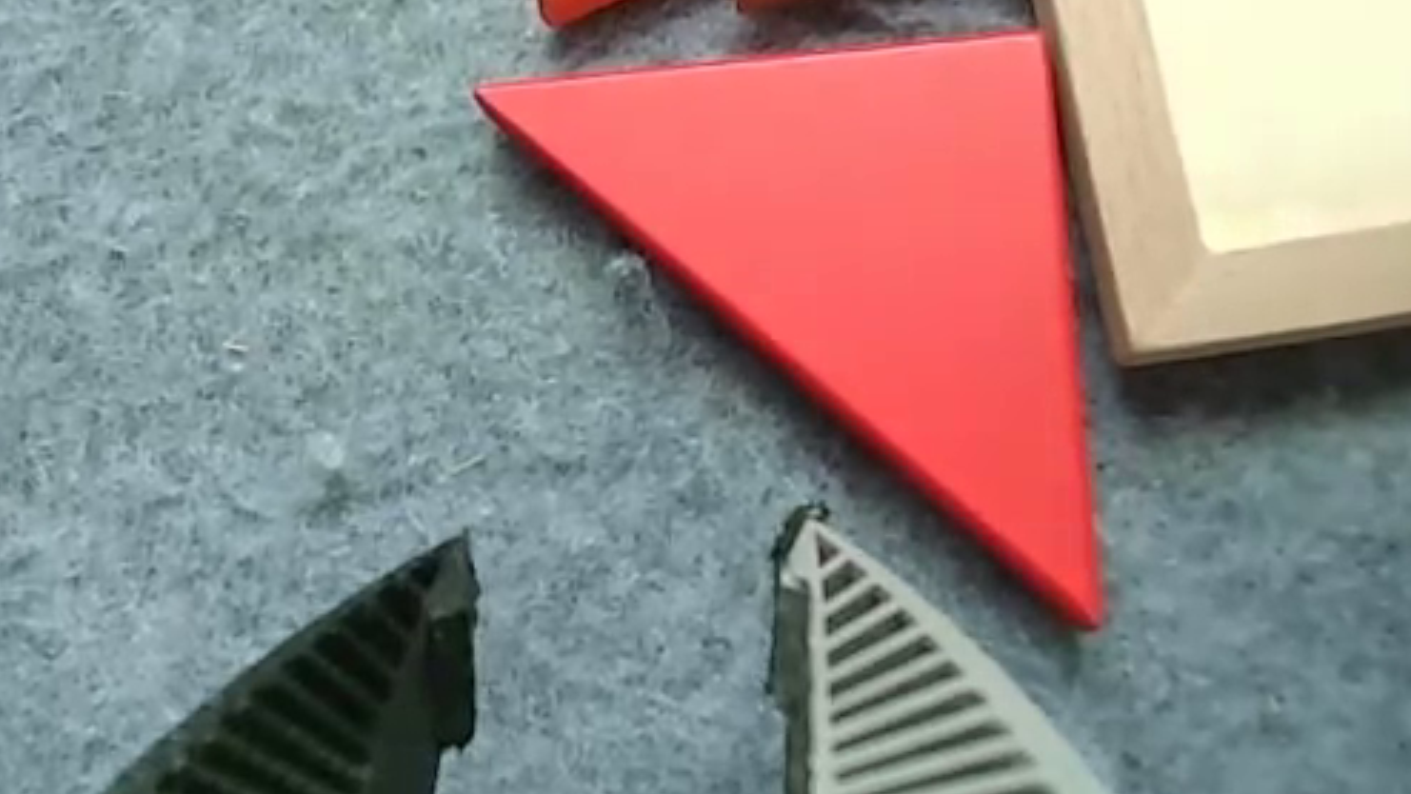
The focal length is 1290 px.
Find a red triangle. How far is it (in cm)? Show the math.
Location: (858, 201)
Edge pixels: (786, 361), (1045, 60)
Apparent size = √((1045 - 786)² + (361 - 60)²) = 397 px
True size ≈ 4.5 cm
Distance from the camera = focal length · true size / apparent size = 1290 · 4.5 / 397 = 14.6 cm
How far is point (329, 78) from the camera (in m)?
0.176
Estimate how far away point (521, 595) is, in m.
0.157
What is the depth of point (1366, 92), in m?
0.144
